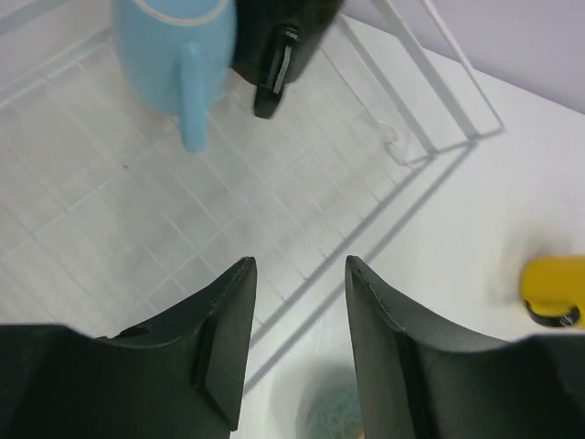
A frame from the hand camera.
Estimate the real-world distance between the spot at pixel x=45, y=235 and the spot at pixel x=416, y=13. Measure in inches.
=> 16.6 in
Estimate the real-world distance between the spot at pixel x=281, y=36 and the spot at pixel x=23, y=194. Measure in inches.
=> 9.5 in
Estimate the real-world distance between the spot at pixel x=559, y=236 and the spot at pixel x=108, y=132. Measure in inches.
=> 21.6 in
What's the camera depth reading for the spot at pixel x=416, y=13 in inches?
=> 15.2 in
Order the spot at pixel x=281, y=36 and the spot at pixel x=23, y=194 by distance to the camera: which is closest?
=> The spot at pixel x=281, y=36
